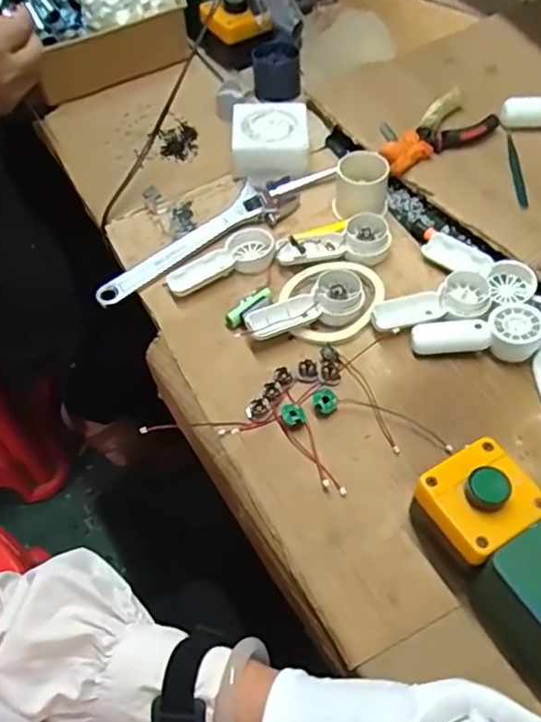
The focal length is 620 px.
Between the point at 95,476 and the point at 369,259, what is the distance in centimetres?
85.3

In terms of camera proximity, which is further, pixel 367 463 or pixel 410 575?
pixel 367 463

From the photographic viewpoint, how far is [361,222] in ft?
2.04

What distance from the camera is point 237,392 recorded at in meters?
0.53

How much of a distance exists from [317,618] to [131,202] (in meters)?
0.47

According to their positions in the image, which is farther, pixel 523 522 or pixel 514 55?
pixel 514 55

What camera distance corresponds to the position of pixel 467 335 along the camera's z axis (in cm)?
54.2

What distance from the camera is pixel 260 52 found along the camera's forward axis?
29.81 inches

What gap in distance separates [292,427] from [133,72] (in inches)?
20.98

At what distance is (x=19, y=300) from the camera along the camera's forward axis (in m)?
0.83

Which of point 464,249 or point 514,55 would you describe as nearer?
point 464,249

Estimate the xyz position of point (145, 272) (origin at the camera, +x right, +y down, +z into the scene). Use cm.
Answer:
(-12.1, -8.4, 61.4)

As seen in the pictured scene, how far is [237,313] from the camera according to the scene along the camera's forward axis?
574 millimetres

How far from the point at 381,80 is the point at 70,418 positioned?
863 millimetres

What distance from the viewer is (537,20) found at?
34.65 inches

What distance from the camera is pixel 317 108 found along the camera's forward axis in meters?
0.76

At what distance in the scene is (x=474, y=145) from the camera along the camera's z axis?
71.0 cm

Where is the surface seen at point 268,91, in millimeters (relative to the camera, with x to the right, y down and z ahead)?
(-2, -320, 774)

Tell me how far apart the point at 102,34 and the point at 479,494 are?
0.69 metres

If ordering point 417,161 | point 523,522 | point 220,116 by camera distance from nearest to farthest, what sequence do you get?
point 523,522
point 417,161
point 220,116

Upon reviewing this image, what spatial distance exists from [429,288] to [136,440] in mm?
815

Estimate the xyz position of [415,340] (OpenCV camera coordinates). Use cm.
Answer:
(12.8, -1.7, 54.9)

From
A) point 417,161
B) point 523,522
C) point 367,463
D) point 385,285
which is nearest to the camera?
point 523,522
